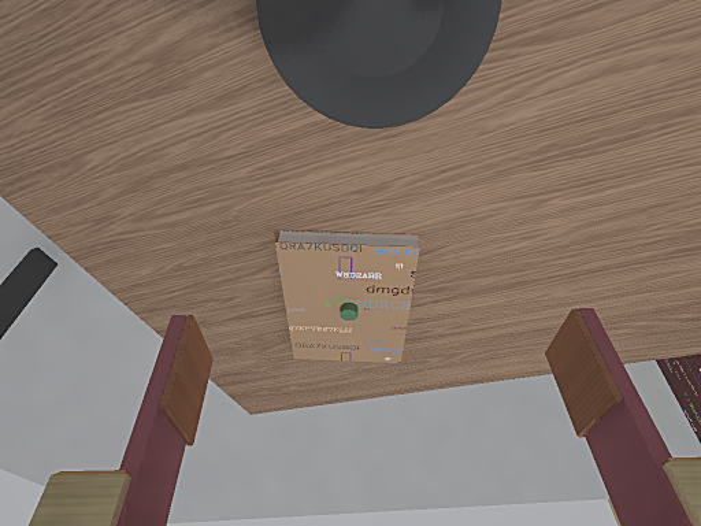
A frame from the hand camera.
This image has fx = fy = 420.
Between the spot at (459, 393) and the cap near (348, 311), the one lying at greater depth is the spot at (459, 393).
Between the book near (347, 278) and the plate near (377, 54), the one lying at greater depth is the book.
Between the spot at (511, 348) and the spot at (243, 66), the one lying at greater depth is the spot at (511, 348).
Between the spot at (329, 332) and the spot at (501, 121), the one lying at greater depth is the spot at (329, 332).
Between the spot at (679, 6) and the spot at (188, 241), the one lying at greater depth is the spot at (188, 241).
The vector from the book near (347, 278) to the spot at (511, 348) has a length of 27.1 cm.
